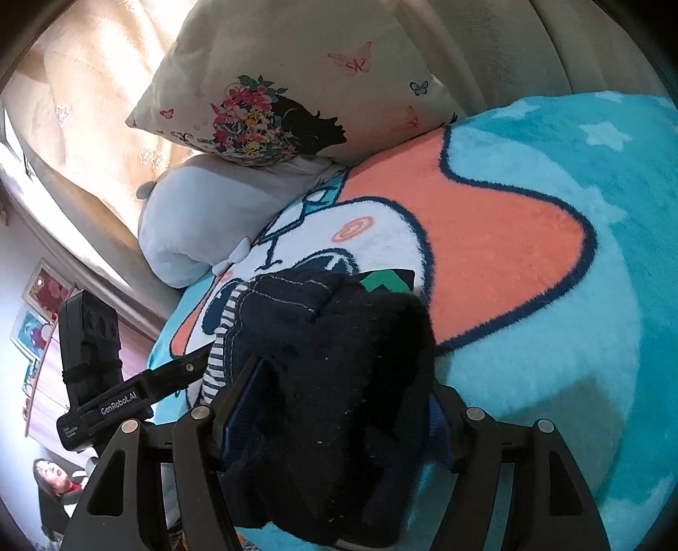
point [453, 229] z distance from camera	15.5 centimetres
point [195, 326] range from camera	34.9 centimetres
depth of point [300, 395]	9.5 centimetres
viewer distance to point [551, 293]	9.3 centimetres
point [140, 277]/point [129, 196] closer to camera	point [129, 196]
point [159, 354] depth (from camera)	39.7 centimetres
